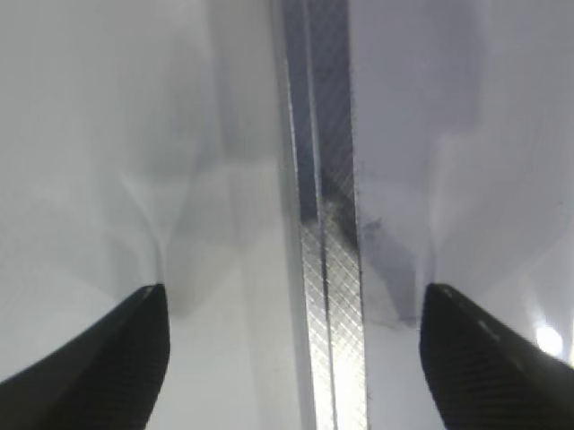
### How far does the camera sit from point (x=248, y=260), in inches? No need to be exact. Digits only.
5

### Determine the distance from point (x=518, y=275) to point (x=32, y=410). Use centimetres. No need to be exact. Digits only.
14

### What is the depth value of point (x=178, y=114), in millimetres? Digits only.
122

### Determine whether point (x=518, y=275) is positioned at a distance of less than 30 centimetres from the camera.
Yes.

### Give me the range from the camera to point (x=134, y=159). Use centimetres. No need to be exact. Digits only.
12

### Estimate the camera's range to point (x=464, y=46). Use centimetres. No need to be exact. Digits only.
12

